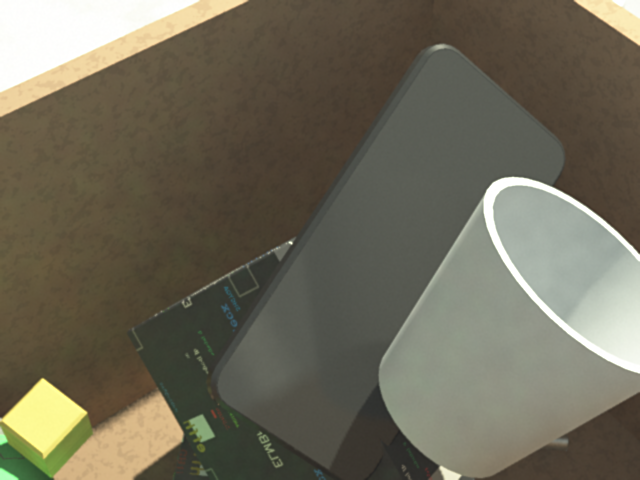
Check the photo: how much farther is point column 169, row 2 than point column 222, row 241? Answer in a sentence.
Along the optical axis, point column 169, row 2 is offset behind point column 222, row 241 by 25.8 cm.

Between the phone at column 374, row 262 and the cup at column 503, row 345, which is at greater depth? Answer in a sentence.
Comparing the cup at column 503, row 345 and the phone at column 374, row 262, the more distant object is the phone.

what's the gap in depth from point column 177, row 409 to point column 576, row 447
Answer in a sentence.
Behind point column 177, row 409, at a greater camera distance, sits point column 576, row 447, by 9.5 cm.

is the camera less than 23 cm away from the cube at column 46, row 428
(Y/N)
N

Give me the range from the camera to point column 257, row 460. Answer in a sentence.
Along the camera's viewing axis, point column 257, row 460 is 43.3 cm out.

